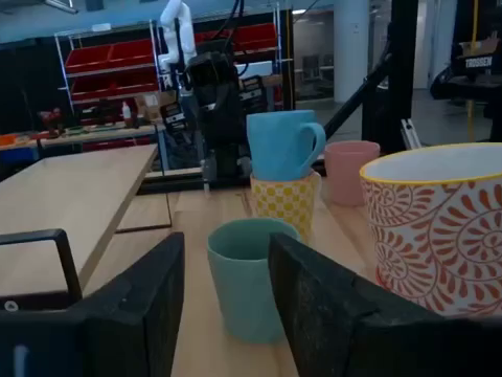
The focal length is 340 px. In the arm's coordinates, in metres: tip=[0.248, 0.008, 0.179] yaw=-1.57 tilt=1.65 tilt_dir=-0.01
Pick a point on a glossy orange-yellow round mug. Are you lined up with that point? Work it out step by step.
Glossy orange-yellow round mug: pixel (449, 193)
Where the gripper would land if lowered vertically: below the image
Offset right in the image ≈ 0.109 m
Offset up in the image ≈ 0.056 m
Image right, in the arm's axes = (cos(yaw), sin(yaw)) = (cos(-1.57), sin(-1.57)) = (0.001, -1.000)
Image up, in the arm's axes = (-sin(yaw), cos(yaw)) = (1.000, 0.001)
Move = offset right × image right + offset up × image up = 0.109 × (0.001, -1.000) + 0.056 × (1.000, 0.001) = (0.056, -0.109) m
Target = tip + move = (0.248, 0.008) + (0.056, -0.109) = (0.304, -0.101) m
Distance to move = √(0.056² + (-0.109)²) = 0.123 m
Lined up (within 0.02 m)? 0.123 ≥ 0.02, so no
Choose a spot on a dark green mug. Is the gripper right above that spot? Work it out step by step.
Dark green mug: pixel (240, 239)
Where the gripper would land if lowered vertically: below the image
Offset right in the image ≈ 0.017 m
Offset up in the image ≈ 0.211 m
Image right, in the arm's axes = (cos(yaw), sin(yaw)) = (cos(-1.57), sin(-1.57)) = (0.001, -1.000)
Image up, in the arm's axes = (-sin(yaw), cos(yaw)) = (1.000, 0.001)
Move = offset right × image right + offset up × image up = 0.017 × (0.001, -1.000) + 0.211 × (1.000, 0.001) = (0.211, -0.017) m
Target = tip + move = (0.248, 0.008) + (0.211, -0.017) = (0.459, -0.009) m
Distance to move = √(0.211² + (-0.017)²) = 0.212 m
Lined up (within 0.02 m)? 0.212 ≥ 0.02, so no
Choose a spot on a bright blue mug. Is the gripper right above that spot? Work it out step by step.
Bright blue mug: pixel (287, 135)
Where the gripper would land if lowered vertically: below the image
Offset right in the image ≈ 0.086 m
Offset up in the image ≈ 0.294 m
Image right, in the arm's axes = (cos(yaw), sin(yaw)) = (cos(-1.57), sin(-1.57)) = (0.001, -1.000)
Image up, in the arm's axes = (-sin(yaw), cos(yaw)) = (1.000, 0.001)
Move = offset right × image right + offset up × image up = 0.086 × (0.001, -1.000) + 0.294 × (1.000, 0.001) = (0.294, -0.086) m
Target = tip + move = (0.248, 0.008) + (0.294, -0.086) = (0.542, -0.078) m
Distance to move = √(0.294² + (-0.086)²) = 0.306 m
Lined up (within 0.02 m)? 0.306 ≥ 0.02, so no
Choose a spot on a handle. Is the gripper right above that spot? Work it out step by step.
Handle: pixel (315, 127)
Where the gripper would land if lowered vertically: below the image
Offset right in the image ≈ 0.116 m
Offset up in the image ≈ 0.285 m
Image right, in the arm's axes = (cos(yaw), sin(yaw)) = (cos(-1.57), sin(-1.57)) = (0.001, -1.000)
Image up, in the arm's axes = (-sin(yaw), cos(yaw)) = (1.000, 0.001)
Move = offset right × image right + offset up × image up = 0.116 × (0.001, -1.000) + 0.285 × (1.000, 0.001) = (0.285, -0.116) m
Target = tip + move = (0.248, 0.008) + (0.285, -0.116) = (0.533, -0.108) m
Distance to move = √(0.285² + (-0.116)²) = 0.308 m
Lined up (within 0.02 m)? 0.308 ≥ 0.02, so no
